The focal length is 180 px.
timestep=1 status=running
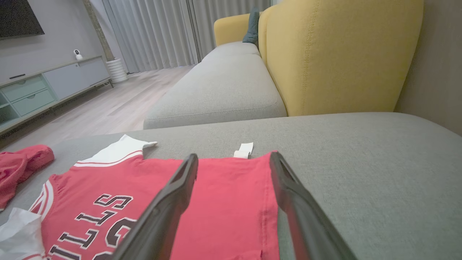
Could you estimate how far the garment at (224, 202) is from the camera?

Approx. 24.4 cm.

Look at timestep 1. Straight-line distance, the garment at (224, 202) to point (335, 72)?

Approx. 46.7 cm.

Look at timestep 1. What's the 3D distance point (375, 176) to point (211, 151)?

Approx. 27.0 cm.

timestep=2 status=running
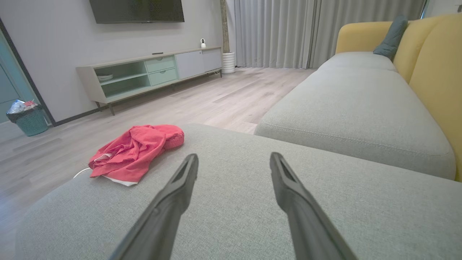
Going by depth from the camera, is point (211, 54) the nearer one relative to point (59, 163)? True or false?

False.

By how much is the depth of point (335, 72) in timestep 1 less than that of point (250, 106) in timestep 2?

130.5 cm.

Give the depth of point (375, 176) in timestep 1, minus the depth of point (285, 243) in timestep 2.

3.6 cm.

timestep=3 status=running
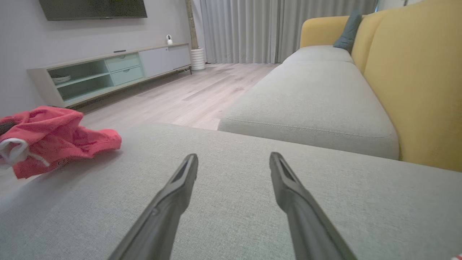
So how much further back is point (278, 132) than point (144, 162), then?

Approx. 18.6 cm.

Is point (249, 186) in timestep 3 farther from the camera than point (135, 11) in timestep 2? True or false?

False.

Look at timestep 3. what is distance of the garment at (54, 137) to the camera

Approx. 32.4 cm.

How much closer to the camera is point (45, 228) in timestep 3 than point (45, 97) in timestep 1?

160.7 cm.

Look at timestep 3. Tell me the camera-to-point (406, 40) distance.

Approx. 57.8 cm.

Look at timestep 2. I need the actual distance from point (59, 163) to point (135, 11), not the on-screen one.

Approx. 190.6 cm.

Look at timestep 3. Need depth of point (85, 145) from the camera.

Approx. 36.5 cm.

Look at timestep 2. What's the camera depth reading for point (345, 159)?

Approx. 36.4 cm.

